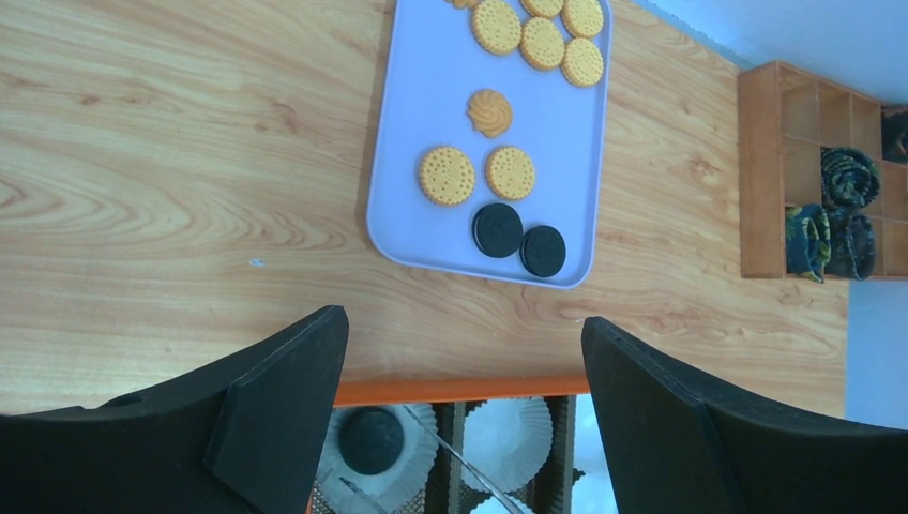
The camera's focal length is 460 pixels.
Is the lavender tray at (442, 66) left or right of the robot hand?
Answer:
Left.
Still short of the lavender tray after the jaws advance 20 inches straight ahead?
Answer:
No.
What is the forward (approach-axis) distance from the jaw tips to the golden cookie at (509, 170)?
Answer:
9 inches.
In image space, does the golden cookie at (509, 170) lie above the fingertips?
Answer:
Yes.
